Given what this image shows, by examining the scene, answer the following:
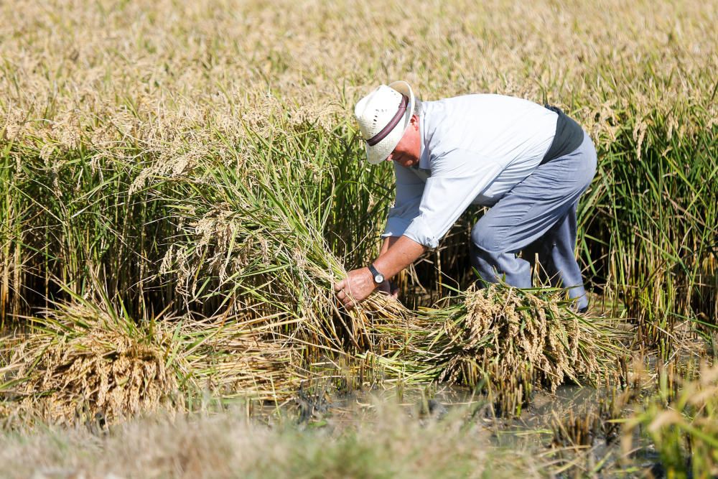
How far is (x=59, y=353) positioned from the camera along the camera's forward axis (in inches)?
246

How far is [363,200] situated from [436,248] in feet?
2.78

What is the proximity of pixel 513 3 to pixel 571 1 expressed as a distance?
805 mm

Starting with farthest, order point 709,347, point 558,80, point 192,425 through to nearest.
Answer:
1. point 558,80
2. point 709,347
3. point 192,425

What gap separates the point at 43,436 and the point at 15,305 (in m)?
3.31

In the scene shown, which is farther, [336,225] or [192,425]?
[336,225]

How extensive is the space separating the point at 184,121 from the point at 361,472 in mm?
3948

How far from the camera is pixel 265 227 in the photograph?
7.05 metres

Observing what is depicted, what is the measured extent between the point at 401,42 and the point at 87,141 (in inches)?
250

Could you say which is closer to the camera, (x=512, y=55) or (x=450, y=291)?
(x=450, y=291)

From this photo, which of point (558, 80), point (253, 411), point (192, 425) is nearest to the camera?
point (192, 425)

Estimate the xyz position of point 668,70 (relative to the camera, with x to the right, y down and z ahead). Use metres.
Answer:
(2.23, -1.22, 10.64)

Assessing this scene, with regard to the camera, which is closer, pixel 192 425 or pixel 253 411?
pixel 192 425

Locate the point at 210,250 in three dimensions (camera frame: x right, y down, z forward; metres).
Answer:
(-0.76, 0.06, 7.54)

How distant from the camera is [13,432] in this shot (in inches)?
226

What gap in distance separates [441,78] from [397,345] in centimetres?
406

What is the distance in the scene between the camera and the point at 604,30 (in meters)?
14.3

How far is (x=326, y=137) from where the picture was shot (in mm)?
8195

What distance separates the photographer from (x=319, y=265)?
7355 millimetres

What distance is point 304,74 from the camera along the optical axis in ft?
37.2

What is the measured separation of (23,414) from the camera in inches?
241

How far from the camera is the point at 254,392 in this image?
6.77m

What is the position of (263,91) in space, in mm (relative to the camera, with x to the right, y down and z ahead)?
(-596, -920, 9156)
